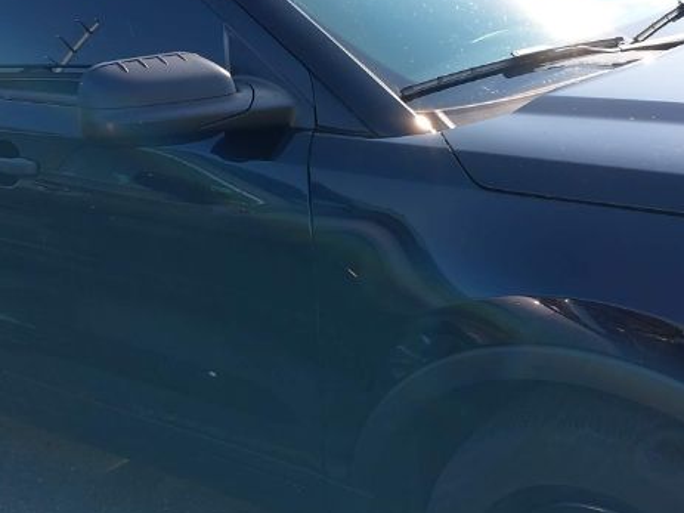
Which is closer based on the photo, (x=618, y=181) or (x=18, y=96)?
(x=618, y=181)

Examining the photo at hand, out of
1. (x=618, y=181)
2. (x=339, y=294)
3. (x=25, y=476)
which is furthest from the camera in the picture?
(x=25, y=476)

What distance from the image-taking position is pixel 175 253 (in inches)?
93.8

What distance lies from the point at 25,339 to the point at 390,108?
4.23 feet

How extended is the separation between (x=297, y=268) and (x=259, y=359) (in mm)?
259

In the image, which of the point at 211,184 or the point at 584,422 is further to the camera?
the point at 211,184

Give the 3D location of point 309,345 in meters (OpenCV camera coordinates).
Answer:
(-0.07, 0.18, 2.22)

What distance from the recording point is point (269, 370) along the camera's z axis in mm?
2313

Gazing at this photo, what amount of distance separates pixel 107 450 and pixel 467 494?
1168mm

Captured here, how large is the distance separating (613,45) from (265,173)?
0.92 metres

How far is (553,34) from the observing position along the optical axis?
2.50m

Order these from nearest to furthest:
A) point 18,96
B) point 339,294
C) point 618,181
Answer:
point 618,181 → point 339,294 → point 18,96

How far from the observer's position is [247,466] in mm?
2464

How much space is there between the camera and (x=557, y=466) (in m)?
1.89

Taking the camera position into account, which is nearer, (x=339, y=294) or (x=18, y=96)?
(x=339, y=294)

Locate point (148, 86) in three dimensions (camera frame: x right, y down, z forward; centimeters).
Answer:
(-38, -33, 205)

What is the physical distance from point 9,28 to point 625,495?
195cm

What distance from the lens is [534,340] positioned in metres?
1.84

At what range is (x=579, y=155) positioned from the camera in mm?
1880

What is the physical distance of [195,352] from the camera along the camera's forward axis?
244 cm

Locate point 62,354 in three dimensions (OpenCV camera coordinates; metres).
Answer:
(-0.71, 0.25, 2.75)

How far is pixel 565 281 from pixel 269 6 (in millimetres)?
908

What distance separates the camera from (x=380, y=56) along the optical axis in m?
2.26
